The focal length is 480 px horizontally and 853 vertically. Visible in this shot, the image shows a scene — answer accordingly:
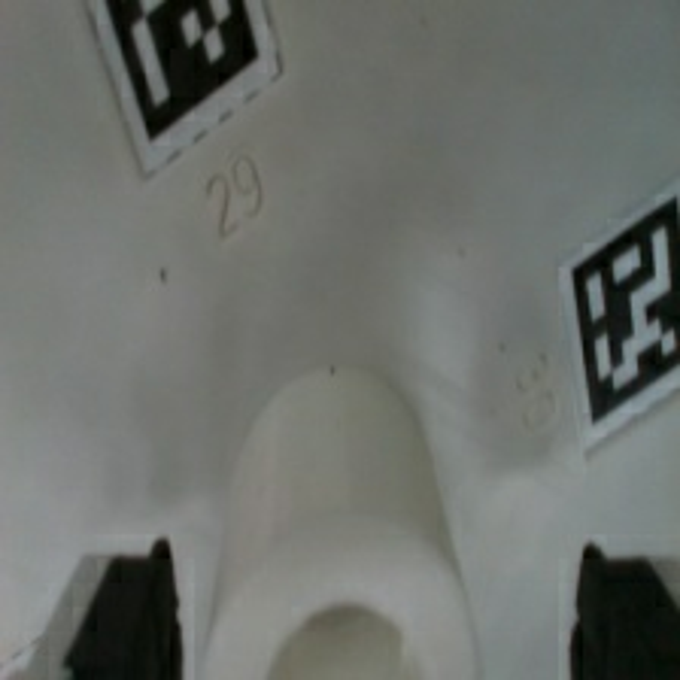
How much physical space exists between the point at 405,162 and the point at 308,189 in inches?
0.66

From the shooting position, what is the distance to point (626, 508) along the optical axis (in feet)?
0.330

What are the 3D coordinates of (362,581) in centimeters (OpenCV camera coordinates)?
(0.3, 1.9, 6.7)

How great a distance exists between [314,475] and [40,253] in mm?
51

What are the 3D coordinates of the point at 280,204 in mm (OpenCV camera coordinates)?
(-11, -12, 82)

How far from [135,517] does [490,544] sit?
0.232ft

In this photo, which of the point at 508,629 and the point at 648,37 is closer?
the point at 648,37

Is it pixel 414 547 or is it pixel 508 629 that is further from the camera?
pixel 508 629

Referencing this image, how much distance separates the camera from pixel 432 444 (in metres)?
0.094

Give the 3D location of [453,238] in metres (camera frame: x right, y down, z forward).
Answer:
(0.019, -0.010, 0.085)

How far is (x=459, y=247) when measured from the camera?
86 mm

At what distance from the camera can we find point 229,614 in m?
0.067

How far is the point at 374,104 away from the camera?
8.0cm

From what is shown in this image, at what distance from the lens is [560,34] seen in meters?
0.080

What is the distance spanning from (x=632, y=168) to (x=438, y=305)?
3.7cm

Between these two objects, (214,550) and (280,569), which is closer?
(280,569)

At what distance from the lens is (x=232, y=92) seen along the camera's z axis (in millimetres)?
78

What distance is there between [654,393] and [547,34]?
0.047m

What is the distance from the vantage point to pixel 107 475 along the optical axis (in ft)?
0.294

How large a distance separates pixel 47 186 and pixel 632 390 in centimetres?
10.8

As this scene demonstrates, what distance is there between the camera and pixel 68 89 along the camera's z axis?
76 millimetres
